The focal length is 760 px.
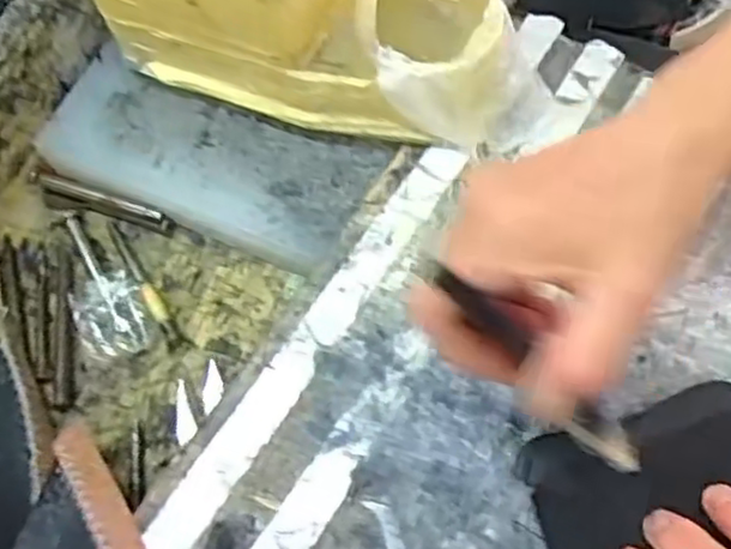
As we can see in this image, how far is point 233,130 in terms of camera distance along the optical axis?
1.320 ft

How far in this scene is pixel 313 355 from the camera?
340 mm

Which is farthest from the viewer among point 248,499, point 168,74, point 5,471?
point 168,74

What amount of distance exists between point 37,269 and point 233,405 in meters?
0.153

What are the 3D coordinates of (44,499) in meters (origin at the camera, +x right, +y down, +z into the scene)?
(-0.143, 0.100, 0.336)

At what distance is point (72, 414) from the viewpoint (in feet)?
1.236

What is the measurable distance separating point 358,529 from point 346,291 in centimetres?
10.5

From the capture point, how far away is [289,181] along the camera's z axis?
1.273 feet

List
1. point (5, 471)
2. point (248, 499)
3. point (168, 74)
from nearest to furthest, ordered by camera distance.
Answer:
1. point (248, 499)
2. point (5, 471)
3. point (168, 74)

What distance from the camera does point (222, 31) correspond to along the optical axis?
0.355 meters

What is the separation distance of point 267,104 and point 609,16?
19.4cm

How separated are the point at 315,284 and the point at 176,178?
0.102 meters

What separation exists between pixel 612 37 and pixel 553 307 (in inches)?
9.67

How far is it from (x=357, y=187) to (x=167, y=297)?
4.58 inches

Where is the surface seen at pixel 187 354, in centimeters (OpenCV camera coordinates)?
(-9.1, 4.1, 38.5)

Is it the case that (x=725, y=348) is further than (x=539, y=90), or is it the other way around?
(x=539, y=90)

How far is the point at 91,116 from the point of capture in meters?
0.414

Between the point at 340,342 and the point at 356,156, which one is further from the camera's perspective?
the point at 356,156

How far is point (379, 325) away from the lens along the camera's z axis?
344 mm

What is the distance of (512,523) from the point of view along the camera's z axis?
302mm

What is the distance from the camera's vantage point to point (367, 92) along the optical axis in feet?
1.178

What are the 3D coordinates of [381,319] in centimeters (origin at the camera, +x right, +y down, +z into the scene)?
(0.7, 2.1, 34.5)

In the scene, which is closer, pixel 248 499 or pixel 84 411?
pixel 248 499
